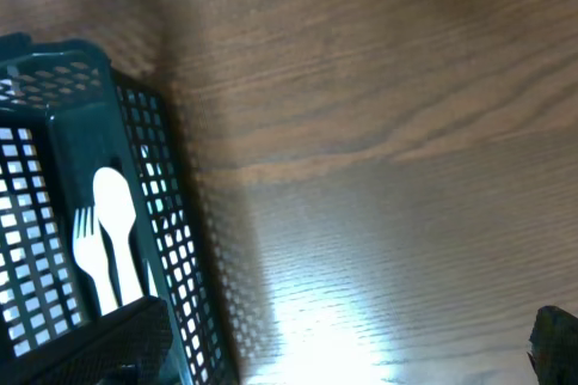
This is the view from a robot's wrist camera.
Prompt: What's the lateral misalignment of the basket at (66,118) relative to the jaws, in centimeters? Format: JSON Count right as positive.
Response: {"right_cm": -22.7}

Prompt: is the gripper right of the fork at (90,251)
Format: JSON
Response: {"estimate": true}

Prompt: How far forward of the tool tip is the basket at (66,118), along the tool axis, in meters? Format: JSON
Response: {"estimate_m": 0.229}

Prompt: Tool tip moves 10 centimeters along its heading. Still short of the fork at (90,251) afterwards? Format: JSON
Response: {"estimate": true}

